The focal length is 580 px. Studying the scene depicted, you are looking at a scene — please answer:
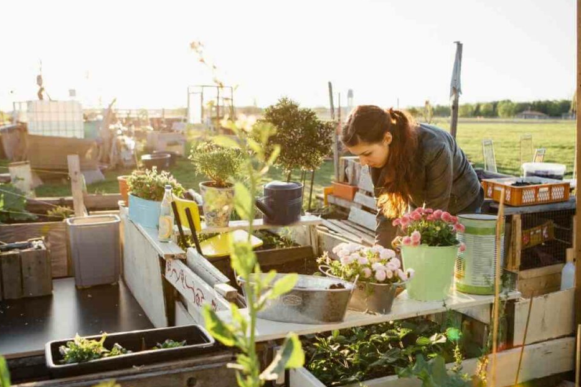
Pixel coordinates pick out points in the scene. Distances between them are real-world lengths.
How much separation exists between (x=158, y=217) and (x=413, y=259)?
1.80m

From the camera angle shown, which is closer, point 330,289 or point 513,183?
point 330,289

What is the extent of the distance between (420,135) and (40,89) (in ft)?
37.5

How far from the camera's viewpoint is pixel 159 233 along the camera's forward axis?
3.17m

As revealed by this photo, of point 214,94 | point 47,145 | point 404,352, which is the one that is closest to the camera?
point 404,352

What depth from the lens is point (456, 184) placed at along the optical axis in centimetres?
308

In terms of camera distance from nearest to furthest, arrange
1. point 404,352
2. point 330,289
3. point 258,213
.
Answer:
point 330,289 < point 404,352 < point 258,213

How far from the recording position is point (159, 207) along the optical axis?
352 cm

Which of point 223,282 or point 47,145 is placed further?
point 47,145

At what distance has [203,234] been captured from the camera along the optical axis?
3.60 metres

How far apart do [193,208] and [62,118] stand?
31.7ft

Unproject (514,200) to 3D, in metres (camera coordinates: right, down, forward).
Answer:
(2.00, 0.06, 5.17)

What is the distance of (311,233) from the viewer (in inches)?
147

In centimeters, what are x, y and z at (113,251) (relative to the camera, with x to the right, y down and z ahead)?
(-124, 41, 410)

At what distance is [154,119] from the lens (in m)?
20.2

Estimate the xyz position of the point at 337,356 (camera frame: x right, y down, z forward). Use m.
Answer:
(0.21, 0.72, 2.56)

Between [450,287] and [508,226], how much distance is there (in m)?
2.98

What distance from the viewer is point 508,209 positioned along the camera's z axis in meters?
5.14

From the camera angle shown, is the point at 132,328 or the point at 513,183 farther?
the point at 513,183

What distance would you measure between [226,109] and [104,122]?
205 inches

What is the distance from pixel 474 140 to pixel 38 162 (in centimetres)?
1714

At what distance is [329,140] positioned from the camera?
4.06 metres

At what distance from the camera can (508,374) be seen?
2.43m
